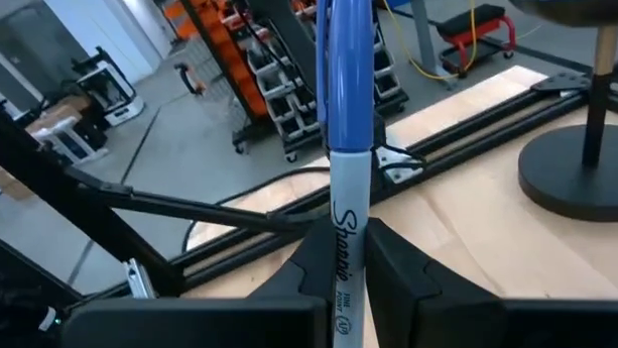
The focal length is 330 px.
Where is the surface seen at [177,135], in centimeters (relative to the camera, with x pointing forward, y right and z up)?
(359.8, -144.1, 42.1)

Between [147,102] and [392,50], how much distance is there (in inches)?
158.67

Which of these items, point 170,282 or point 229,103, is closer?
point 170,282

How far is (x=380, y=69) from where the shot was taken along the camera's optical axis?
2.052 m

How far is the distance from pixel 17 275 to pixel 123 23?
14.768ft

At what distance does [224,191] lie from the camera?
2.345m

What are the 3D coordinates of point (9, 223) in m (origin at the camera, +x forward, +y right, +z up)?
(3.538, -3.235, -0.534)

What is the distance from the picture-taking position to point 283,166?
88.81 inches

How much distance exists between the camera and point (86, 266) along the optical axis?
7.535 feet

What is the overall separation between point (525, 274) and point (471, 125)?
26.7 cm

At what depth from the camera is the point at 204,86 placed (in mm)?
2510

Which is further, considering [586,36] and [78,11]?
[78,11]

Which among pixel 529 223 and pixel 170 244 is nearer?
pixel 529 223

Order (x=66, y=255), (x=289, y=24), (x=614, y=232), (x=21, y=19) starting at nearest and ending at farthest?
(x=614, y=232) → (x=289, y=24) → (x=66, y=255) → (x=21, y=19)

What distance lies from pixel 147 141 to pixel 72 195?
12.430ft

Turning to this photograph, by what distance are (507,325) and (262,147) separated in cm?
259.7

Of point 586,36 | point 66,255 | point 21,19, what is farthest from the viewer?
point 21,19

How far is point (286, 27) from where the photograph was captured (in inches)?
18.16

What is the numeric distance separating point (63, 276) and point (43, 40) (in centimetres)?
386.3

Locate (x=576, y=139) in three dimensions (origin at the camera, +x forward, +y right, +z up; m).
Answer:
(0.418, 0.352, 0.045)

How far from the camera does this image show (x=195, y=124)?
3.634 meters

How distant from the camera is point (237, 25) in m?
1.905

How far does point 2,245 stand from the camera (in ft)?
4.718
